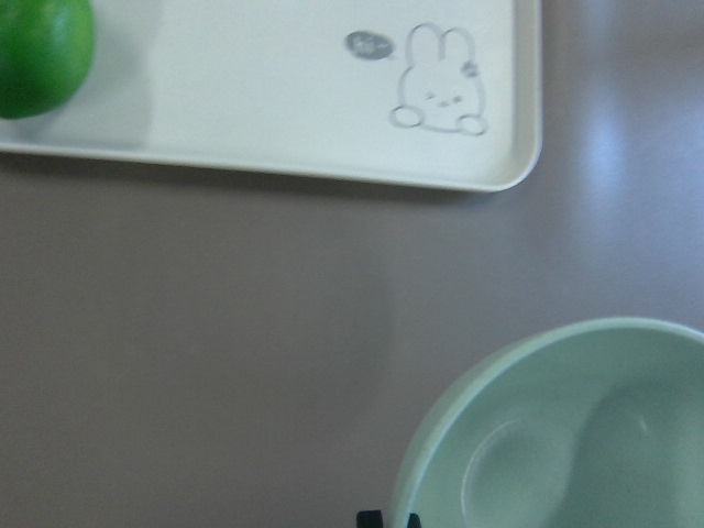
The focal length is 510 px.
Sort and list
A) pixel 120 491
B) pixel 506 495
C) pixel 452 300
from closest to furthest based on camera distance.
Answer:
pixel 506 495 → pixel 120 491 → pixel 452 300

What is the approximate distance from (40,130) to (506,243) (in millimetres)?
249

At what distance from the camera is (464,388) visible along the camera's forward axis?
188mm

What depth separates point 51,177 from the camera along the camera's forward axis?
234mm

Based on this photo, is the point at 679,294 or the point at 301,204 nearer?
the point at 301,204

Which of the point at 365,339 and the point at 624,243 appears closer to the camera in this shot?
the point at 365,339

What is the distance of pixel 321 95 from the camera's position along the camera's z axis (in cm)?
27.7

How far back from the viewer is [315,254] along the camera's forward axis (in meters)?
0.268

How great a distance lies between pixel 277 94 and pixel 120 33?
0.262 feet

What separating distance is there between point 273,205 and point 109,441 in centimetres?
13.5

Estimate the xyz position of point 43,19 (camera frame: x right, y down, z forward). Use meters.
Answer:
(-0.120, -0.097, 0.198)

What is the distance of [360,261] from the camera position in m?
0.275

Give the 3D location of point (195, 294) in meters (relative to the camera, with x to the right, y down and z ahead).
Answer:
(-0.076, 0.013, 0.248)

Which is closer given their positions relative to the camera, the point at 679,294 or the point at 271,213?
the point at 271,213

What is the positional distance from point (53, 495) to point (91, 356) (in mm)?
61

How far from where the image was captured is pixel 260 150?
26.3 cm

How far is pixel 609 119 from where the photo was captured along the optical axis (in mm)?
336

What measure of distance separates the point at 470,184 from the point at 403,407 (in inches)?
5.05

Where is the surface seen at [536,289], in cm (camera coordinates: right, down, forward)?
(11.0, 1.4, 30.7)

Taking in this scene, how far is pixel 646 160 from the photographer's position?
0.343 metres

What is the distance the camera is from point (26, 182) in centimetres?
23.1

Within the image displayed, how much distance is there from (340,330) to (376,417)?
50 mm

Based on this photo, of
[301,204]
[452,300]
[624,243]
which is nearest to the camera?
[301,204]
